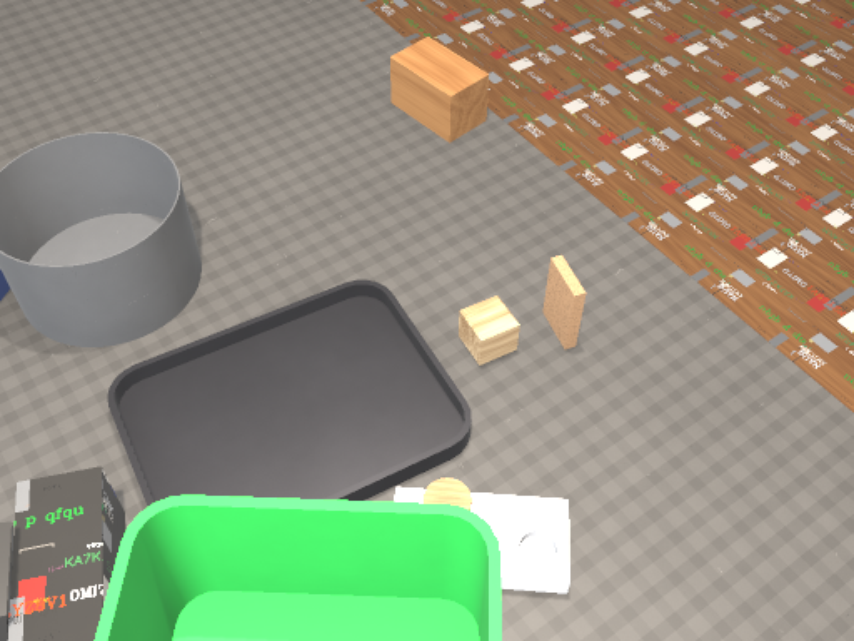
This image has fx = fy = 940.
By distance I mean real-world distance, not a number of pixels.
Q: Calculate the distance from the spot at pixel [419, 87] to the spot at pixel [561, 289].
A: 252 mm
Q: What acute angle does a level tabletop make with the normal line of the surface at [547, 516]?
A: 90 deg
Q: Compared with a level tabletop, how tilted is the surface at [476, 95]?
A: 90 deg
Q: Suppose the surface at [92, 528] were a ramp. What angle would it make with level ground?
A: 3 deg
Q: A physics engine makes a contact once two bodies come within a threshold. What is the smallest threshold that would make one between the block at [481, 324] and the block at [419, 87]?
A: 198 mm
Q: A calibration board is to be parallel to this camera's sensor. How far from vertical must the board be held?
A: 50 deg
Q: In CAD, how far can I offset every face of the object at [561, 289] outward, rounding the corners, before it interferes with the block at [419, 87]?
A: 198 mm
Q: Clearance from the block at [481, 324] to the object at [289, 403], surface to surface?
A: 28 mm
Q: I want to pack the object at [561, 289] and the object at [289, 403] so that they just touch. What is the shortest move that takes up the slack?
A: 87 mm
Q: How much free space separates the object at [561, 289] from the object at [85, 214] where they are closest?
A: 252 mm
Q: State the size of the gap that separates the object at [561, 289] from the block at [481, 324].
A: 31 mm
